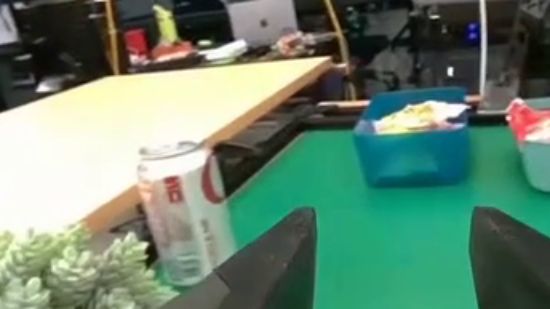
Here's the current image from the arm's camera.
Q: The spiky green plant located at (x=37, y=280) and point (x=93, y=154): how much farther off is the second one in mm? A rough figure will do.
A: 568 millimeters
Q: I'm trying to tell which is farther from the camera, point (x=395, y=37) or the silver can located at (x=184, y=213).
A: Point (x=395, y=37)
Q: what depth is point (x=85, y=260) at
Measure in mm. A rough figure will do.
A: 253 millimeters
Q: closest to cam between point (x=242, y=28) and point (x=392, y=58)?
A: Point (x=242, y=28)
Q: Determine the additional camera distance of point (x=11, y=69) over point (x=146, y=125). Measure in mm. A rough figure will do.
A: 1415 millimeters
